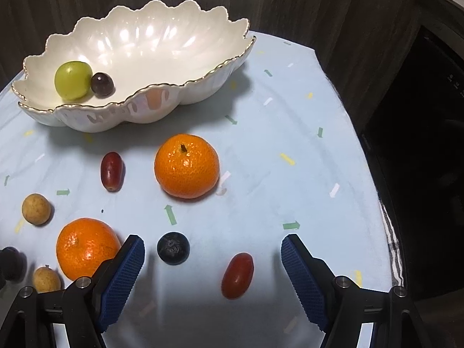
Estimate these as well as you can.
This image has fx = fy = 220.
Question: If tape were laid horizontally from the left edge of the picture, which would it reach using less tape, the brown longan or the dark red grape located at 112,170?
Answer: the brown longan

Question: To drag the dark red grape located at 112,170 away from the brown longan, should I pull it rightward in the picture?
Answer: yes

Question: Zoomed in at the top of this image and scrolling down, which of the blueberry or the dark red grape located at 112,170 comes into view first?
Answer: the dark red grape

Question: If y grows downward from the top of the photo, does the red oblong fruit located at 238,275 have a bigger y than the dark red grape located at 112,170?
Answer: yes

